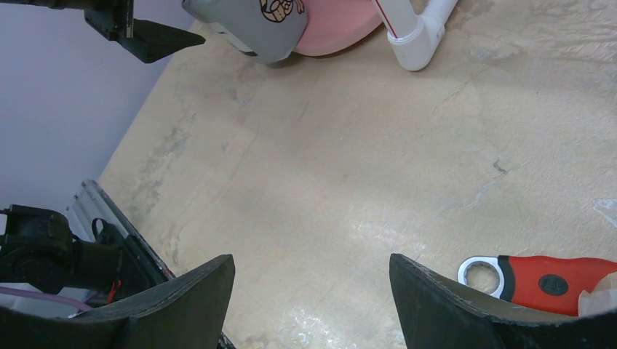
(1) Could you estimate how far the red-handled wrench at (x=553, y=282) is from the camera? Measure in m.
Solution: 0.191 m
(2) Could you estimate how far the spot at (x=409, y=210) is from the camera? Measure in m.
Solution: 0.271 m
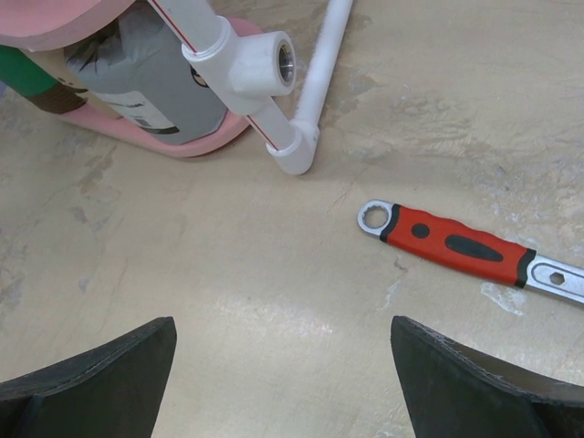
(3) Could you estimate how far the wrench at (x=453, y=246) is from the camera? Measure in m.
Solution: 0.300 m
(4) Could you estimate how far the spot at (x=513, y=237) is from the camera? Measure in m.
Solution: 0.303 m
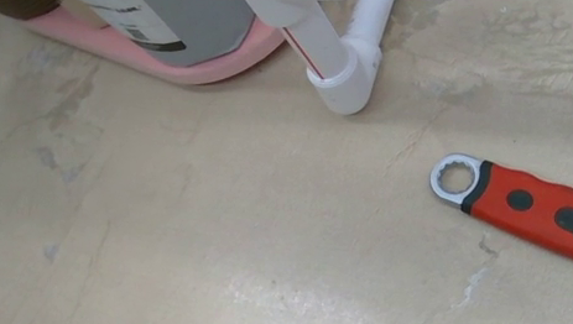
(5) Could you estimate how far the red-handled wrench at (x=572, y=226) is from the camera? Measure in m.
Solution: 0.280 m
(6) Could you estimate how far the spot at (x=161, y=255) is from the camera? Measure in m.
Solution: 0.399 m
